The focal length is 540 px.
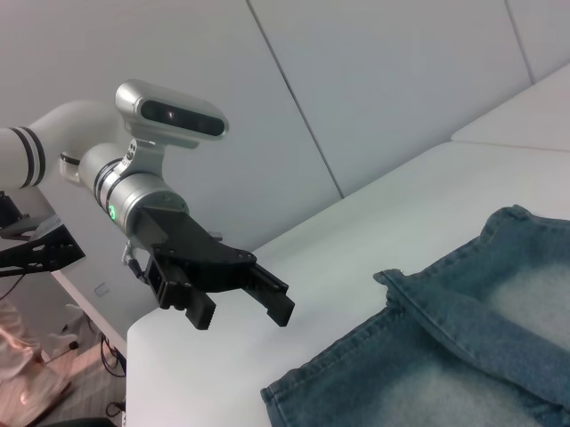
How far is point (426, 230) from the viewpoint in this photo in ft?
2.072

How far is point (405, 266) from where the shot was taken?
0.578m

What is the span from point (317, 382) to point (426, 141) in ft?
1.837

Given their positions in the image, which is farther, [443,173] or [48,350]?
[48,350]

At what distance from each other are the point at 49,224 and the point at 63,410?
3.259 feet

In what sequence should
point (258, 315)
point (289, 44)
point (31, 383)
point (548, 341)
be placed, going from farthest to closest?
point (31, 383), point (289, 44), point (258, 315), point (548, 341)

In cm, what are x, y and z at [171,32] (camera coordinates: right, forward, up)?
(-16.6, 75.5, 25.4)

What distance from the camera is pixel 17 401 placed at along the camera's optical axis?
2.533 m

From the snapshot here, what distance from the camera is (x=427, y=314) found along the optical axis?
441mm

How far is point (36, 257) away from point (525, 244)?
4.465ft

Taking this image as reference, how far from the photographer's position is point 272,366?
1.727 ft

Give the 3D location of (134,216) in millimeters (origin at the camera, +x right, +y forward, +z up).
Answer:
(-140, 485, -2)

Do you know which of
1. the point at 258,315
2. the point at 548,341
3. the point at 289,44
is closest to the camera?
the point at 548,341

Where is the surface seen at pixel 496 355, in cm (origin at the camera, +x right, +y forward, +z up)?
(14.2, 37.5, -9.7)

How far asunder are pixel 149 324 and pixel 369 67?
516 mm

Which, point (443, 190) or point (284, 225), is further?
point (284, 225)

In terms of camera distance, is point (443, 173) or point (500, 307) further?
point (443, 173)

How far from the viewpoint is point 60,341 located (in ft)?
9.447

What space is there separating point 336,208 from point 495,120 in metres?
0.293

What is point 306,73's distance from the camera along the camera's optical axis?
2.710 feet

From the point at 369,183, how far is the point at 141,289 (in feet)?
1.320

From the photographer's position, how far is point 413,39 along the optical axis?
0.862 metres

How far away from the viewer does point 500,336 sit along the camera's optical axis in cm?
38.5
